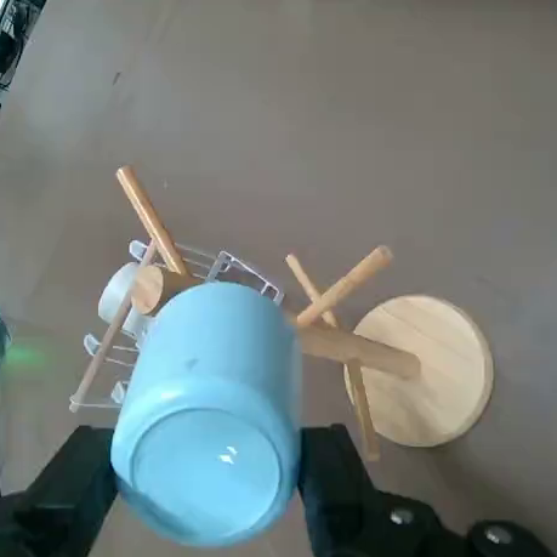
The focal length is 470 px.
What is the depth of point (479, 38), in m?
0.505
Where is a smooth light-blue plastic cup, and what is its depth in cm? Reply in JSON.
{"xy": [208, 438], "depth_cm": 11.7}
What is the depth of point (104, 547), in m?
0.734
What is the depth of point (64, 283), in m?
1.002
